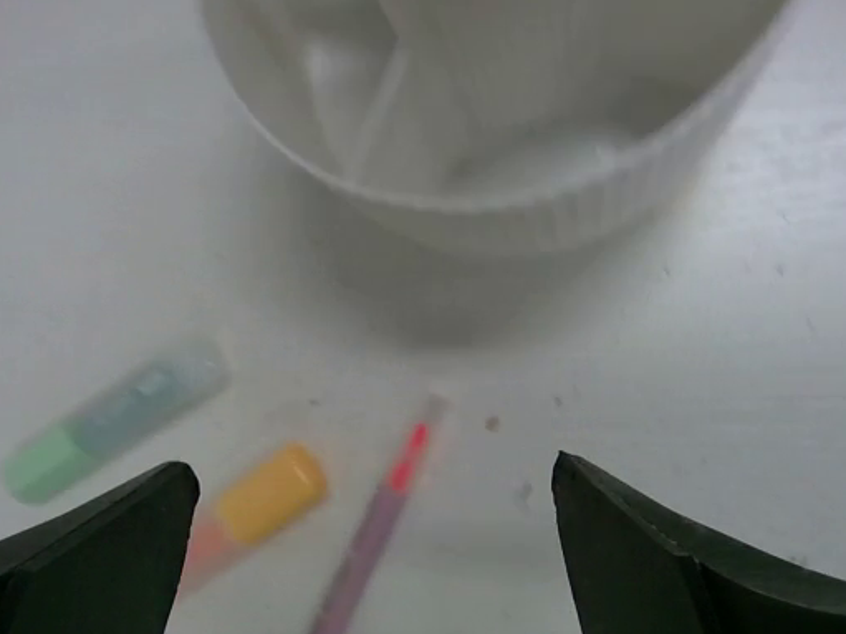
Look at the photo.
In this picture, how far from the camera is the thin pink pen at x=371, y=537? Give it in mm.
I'd estimate 247 millimeters.
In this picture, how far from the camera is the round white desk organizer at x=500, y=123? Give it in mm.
I'd estimate 208 millimeters.
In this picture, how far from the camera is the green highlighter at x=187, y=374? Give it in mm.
I'd estimate 266 millimeters.
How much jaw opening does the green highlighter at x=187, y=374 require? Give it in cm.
2.5 centimeters
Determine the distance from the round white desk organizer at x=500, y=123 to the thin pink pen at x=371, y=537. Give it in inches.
Roughly 6.0 inches in a straight line.
